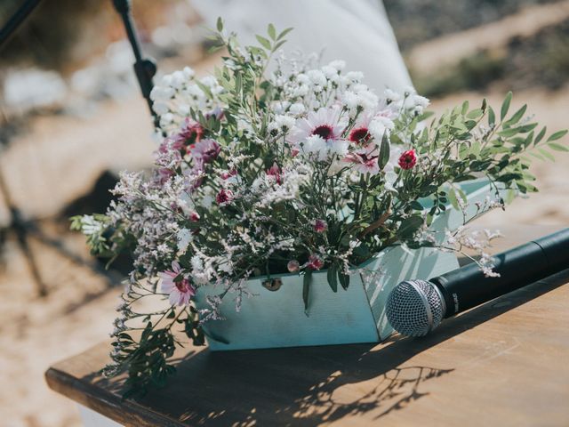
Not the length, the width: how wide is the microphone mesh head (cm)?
5.1 centimetres
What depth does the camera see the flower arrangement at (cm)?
87.3 centimetres
